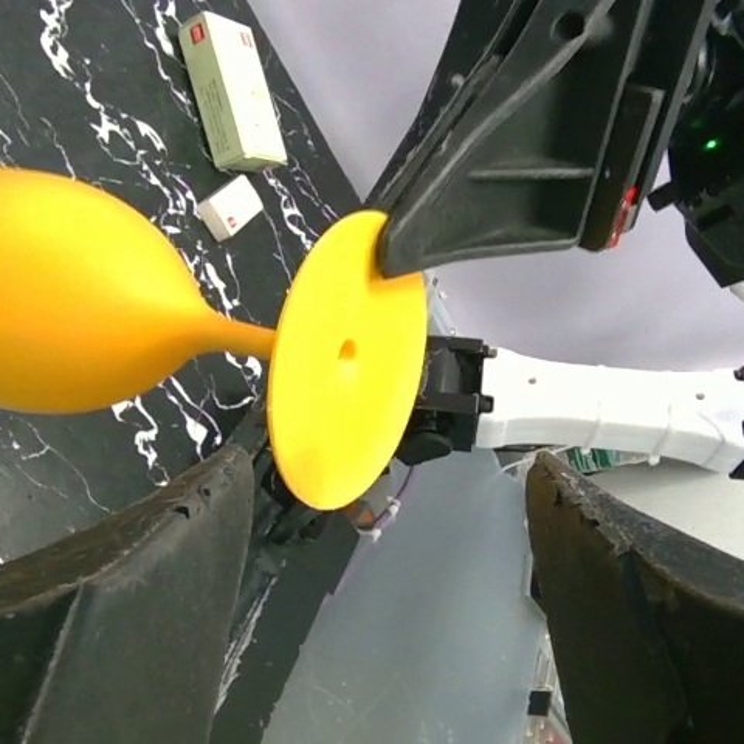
[request] Distance from the end of the fingers to the smaller white box located at 233,205, please.
[reply] Approximately 16.3 inches.
